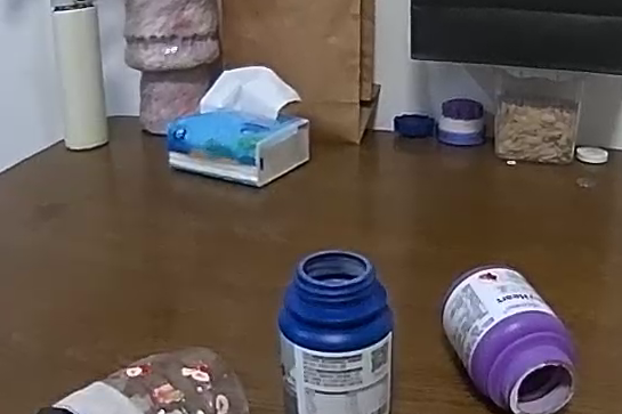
**Question:** Seen from in front of a backlit sign showing this photo, does the blue jar seen at [337, 309] appear to the left or right of the purple-capped jar seen at [514, 346]?
**Answer:** left

**Question:** Is the purple-capped jar seen at [514, 346] neither left of the centre nor in the exact middle of the photo?
**Answer:** yes

